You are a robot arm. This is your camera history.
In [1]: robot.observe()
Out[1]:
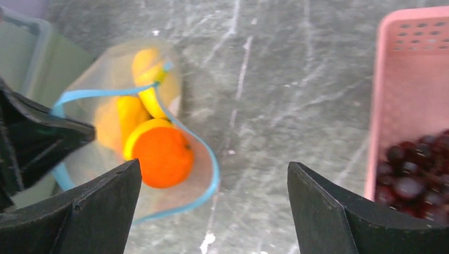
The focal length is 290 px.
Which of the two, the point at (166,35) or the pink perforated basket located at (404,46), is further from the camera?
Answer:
It's the point at (166,35).
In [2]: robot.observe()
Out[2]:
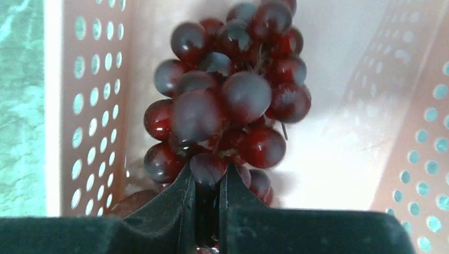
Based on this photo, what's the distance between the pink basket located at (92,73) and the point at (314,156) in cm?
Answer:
About 15 centimeters.
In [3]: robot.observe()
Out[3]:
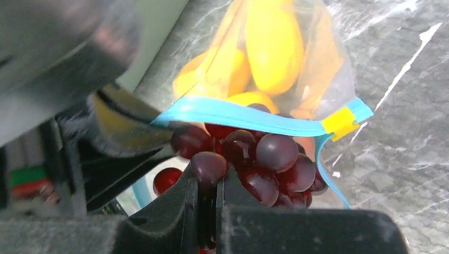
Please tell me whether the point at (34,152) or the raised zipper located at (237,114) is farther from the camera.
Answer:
That would be the raised zipper located at (237,114).
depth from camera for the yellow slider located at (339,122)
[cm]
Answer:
Its depth is about 14 centimeters.
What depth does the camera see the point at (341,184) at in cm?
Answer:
That's 30 centimeters.
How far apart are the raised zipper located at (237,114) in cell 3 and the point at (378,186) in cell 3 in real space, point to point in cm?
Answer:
Around 22 centimeters.
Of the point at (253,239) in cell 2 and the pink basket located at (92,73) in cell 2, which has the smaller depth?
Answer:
The point at (253,239) in cell 2, by the look of it.
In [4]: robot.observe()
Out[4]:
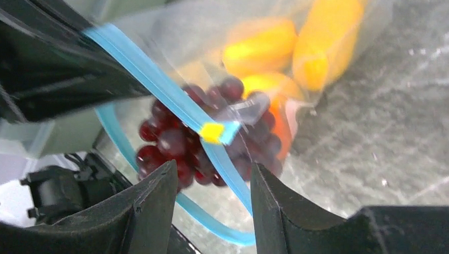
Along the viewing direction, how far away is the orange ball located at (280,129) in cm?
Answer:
Maybe 25 centimeters.
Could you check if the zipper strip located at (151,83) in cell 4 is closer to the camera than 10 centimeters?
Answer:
no
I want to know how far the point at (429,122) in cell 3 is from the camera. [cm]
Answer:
That's 27 centimeters.
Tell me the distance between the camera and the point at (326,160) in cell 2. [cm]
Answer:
Close to 21 centimeters.
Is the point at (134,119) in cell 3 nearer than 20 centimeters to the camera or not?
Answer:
yes
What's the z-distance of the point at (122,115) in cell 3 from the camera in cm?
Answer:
Looks like 13 centimeters.
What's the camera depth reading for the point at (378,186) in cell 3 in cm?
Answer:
The camera is 29 centimeters from the point at (378,186) in cell 3.
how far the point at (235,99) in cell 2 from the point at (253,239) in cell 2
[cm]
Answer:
About 10 centimeters apart.
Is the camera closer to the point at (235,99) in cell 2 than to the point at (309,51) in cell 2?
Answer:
yes
